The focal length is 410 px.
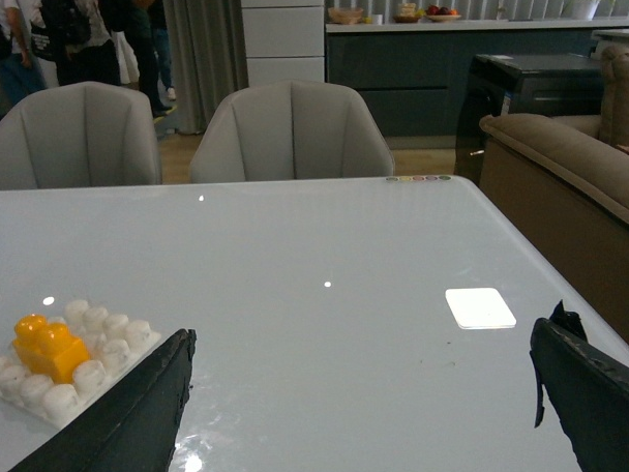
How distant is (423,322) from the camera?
489 millimetres

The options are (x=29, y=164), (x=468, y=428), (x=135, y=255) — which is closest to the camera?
(x=468, y=428)

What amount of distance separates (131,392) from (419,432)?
0.35 metres

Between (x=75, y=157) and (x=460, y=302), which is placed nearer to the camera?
(x=460, y=302)

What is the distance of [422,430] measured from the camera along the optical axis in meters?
0.37

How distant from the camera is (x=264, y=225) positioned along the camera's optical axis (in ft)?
2.33

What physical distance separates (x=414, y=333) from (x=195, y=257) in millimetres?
342

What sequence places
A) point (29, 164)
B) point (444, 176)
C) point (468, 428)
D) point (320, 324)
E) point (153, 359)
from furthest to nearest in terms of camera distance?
1. point (29, 164)
2. point (444, 176)
3. point (320, 324)
4. point (468, 428)
5. point (153, 359)

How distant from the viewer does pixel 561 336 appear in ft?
0.29

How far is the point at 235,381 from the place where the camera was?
414 mm

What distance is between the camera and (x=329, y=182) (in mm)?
860

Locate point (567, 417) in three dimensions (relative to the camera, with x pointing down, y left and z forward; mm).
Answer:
(39, -54, 87)

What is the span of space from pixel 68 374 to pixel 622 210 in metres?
1.14

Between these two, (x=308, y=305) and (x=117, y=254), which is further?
(x=117, y=254)

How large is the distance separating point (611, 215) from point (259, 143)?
34.33 inches

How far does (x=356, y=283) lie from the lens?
55.9 centimetres

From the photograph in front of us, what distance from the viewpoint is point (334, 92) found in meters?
0.97

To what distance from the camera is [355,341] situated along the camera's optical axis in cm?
46.4

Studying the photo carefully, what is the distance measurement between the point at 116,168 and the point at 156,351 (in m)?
1.03

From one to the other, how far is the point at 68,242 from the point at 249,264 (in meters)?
0.32

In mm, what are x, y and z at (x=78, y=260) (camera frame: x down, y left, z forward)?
(37, 360, 620)

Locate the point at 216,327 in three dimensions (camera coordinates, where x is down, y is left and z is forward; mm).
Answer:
(108, 115, 484)

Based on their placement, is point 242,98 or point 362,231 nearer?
point 362,231
